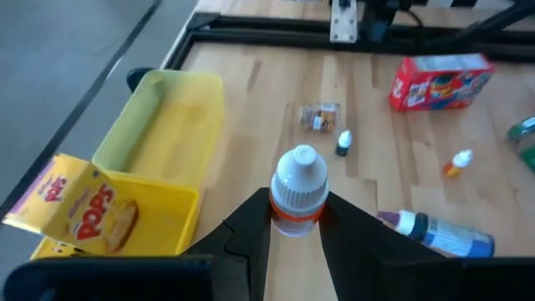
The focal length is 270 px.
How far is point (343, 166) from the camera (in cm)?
38.7
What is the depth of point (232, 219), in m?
0.08
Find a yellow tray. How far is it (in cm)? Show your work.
Pixel: (156, 146)
Endpoints: (120, 114), (217, 133)
Span in pixels = √((217 - 120)² + (133 - 114)²) = 99 px
True span ≈ 13.8 cm
Depth = focal length · true span / span in pixels = 270 · 13.8 / 99 = 37.6 cm
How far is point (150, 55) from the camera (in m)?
1.91
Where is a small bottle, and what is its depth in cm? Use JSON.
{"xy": [463, 242], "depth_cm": 29.3}
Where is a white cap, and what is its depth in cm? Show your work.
Pixel: (463, 157)
Endpoints: (456, 165), (470, 151)
Span in pixels = √((470 - 456)² + (165 - 151)²) = 20 px
True span ≈ 2.5 cm
Depth = focal length · true span / span in pixels = 270 · 2.5 / 20 = 33.8 cm
